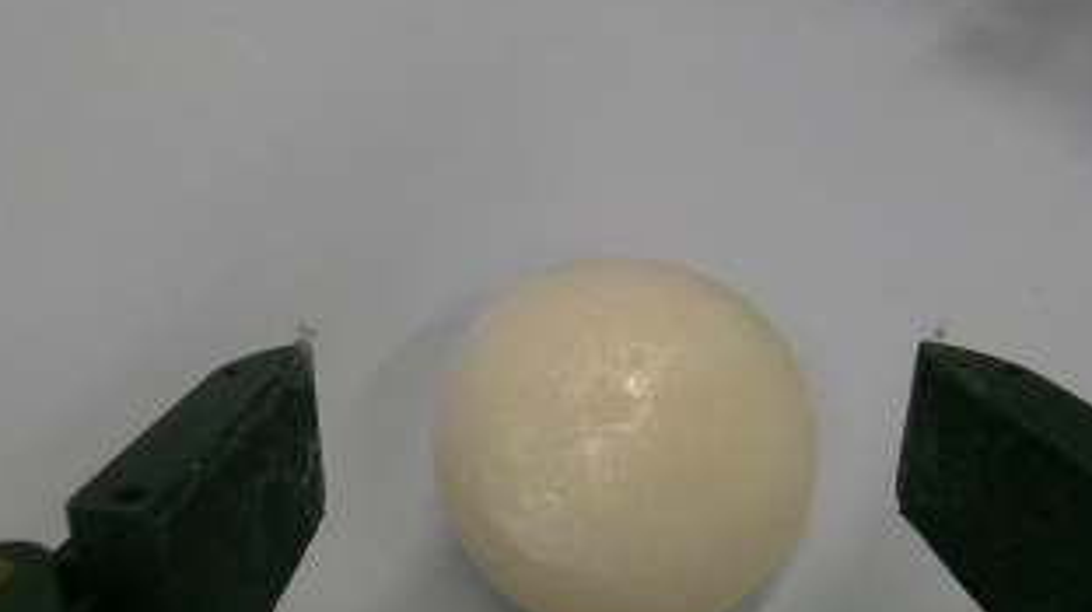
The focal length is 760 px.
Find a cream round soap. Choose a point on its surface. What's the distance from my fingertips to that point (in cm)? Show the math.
Where the fingertips would meet: at (597, 393), depth ≈ 11.4 cm
Cream round soap: at (628, 431), depth ≈ 12.2 cm
Forward = object depth - fingertip depth = 12.2 - 11.4 = 0.8 cm
Right of the fingertips ≈ 0.6 cm
Down from the fingertips ≈ 0.7 cm
Distance = √(forward² + right² + down²) = √(0.8² + 0.6² + 0.7²) = 1.2 cm
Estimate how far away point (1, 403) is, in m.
0.16
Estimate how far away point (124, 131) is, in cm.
19.8
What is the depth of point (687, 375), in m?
0.13
